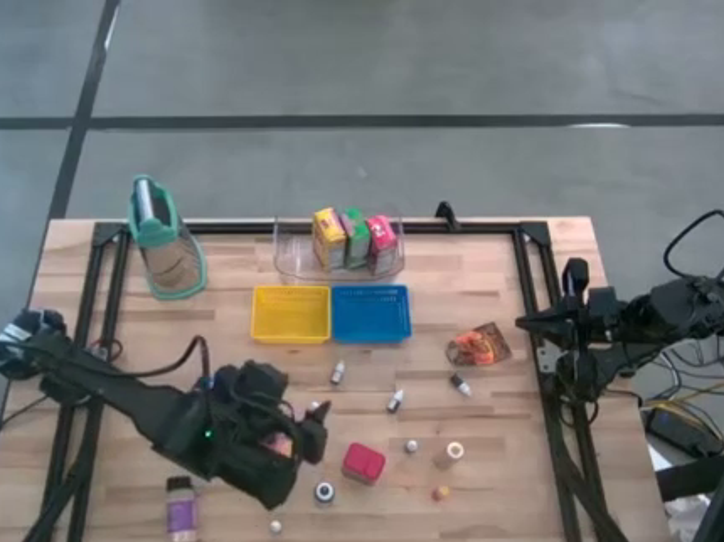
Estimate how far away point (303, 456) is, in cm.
67.8
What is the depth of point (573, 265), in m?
0.77
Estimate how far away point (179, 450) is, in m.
0.57
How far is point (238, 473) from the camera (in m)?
0.58
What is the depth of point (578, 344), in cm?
75.1
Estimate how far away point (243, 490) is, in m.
0.59
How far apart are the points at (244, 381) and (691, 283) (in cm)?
56.2
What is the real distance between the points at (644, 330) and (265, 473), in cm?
53.8
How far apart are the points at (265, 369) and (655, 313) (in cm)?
49.3
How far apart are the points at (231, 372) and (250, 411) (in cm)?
5.4
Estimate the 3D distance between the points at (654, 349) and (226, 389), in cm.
71.7
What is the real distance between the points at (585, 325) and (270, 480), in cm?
49.4
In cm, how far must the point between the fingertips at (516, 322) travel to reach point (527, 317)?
1.8
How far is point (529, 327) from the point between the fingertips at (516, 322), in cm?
2.2
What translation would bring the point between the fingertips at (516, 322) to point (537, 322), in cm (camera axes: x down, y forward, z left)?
0.0, -0.2, -3.2
